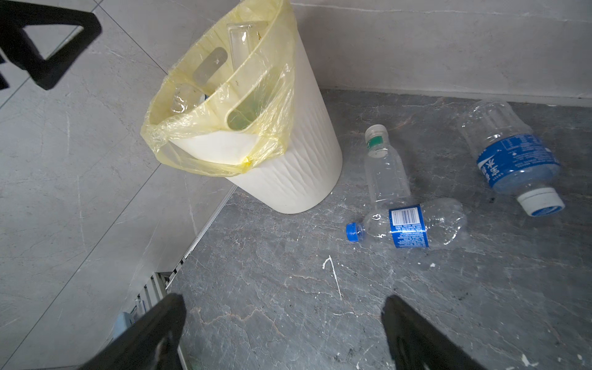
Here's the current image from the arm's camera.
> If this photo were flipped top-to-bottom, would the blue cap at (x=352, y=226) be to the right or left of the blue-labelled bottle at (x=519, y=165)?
left
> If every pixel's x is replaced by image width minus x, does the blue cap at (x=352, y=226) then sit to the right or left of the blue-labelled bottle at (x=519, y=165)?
right
